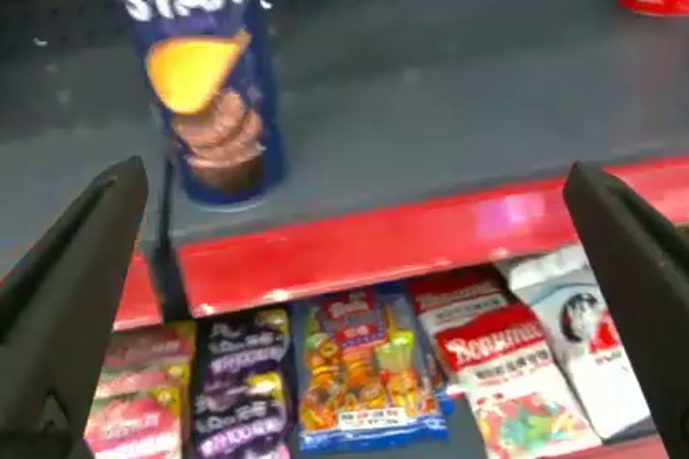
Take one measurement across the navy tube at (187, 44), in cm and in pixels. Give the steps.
Actual size ≈ 6.1 cm
Edge pixels: (140, 53), (265, 30)
Apparent size = √((265 - 140)² + (53 - 30)²) = 127 px
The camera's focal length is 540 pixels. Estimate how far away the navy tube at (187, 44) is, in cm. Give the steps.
Distance = focal length × actual size / apparent size = 540 × 6.1 / 127 = 25.9 cm
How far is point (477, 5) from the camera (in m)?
0.499
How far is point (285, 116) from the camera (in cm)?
38.5
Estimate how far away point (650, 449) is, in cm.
60.8
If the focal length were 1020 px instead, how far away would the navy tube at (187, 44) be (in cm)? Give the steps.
Distance = focal length × actual size / apparent size = 1020 × 6.1 / 127 = 49.0 cm
